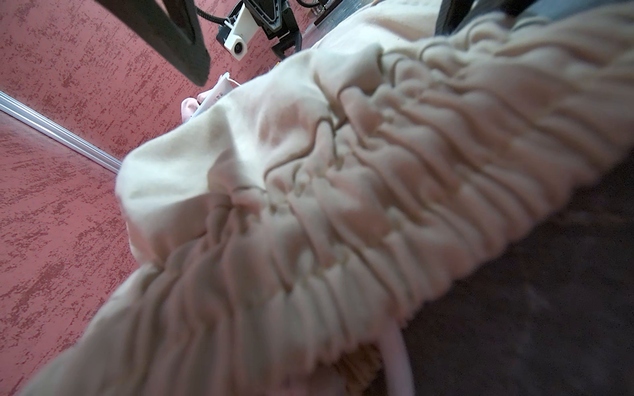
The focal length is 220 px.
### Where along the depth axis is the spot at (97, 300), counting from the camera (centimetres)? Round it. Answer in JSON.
{"value_cm": 38}

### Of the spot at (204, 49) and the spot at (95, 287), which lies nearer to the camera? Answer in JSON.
{"value": "spot at (204, 49)"}

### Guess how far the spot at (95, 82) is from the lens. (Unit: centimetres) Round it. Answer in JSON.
{"value_cm": 70}

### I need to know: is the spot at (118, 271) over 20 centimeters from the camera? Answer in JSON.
{"value": true}

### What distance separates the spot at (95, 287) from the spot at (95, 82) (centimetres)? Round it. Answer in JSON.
{"value_cm": 65}

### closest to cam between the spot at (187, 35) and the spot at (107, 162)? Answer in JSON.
{"value": "spot at (187, 35)"}

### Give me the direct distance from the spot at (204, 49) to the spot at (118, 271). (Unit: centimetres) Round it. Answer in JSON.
{"value_cm": 54}

